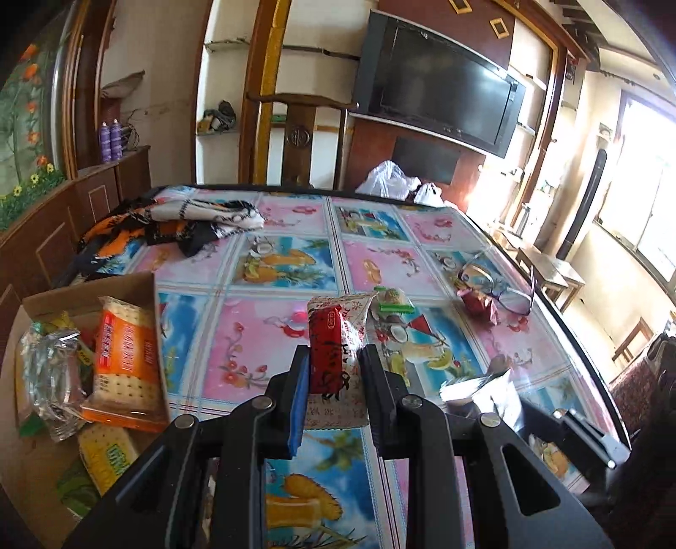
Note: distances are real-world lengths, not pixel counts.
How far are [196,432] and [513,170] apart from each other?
8.157ft

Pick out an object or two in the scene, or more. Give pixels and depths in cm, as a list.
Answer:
- cardboard box (140, 287): 21.4 cm
- patterned tablecloth (271, 321): 25.5 cm
- red-and-white snack packet (334, 342): 11.3 cm
- green-ended sweet (395, 300): 28.2 cm
- orange cracker pack (125, 359): 14.3 cm
- red wrapper (480, 302): 29.5 cm

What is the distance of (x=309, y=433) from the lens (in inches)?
6.81

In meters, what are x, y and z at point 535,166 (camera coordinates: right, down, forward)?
(1.772, -1.051, 1.631)

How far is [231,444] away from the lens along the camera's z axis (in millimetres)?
58

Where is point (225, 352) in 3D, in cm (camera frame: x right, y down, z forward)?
(-10.1, 6.2, 21.6)

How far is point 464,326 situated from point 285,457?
290 mm

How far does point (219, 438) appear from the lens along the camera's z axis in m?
0.064

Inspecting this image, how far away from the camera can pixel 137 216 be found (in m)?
0.305

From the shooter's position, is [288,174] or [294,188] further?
[288,174]

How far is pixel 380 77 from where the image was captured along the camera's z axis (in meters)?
1.050

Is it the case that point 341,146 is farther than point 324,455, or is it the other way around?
point 341,146

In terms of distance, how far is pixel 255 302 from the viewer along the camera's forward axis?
0.894 ft

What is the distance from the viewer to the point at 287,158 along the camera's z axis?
95.8 centimetres

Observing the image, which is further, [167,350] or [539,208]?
[539,208]

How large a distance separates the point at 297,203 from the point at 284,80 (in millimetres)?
1124

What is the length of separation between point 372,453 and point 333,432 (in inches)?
1.38

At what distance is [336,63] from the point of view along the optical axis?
1060mm
